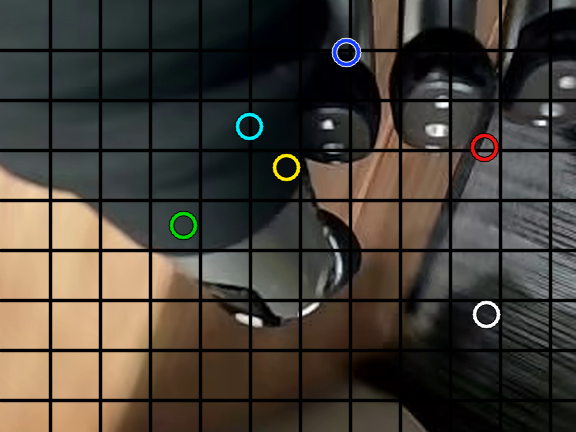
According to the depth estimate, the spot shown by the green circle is 3.1in from the camera.
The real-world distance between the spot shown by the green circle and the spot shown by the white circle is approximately 23.8in.
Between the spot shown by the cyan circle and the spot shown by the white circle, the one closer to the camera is the spot shown by the cyan circle.
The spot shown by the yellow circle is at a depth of 3.1in.
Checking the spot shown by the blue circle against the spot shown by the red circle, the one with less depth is the spot shown by the blue circle.
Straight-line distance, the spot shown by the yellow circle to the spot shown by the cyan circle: 0.5in.
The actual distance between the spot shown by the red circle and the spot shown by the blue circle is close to 21.5in.
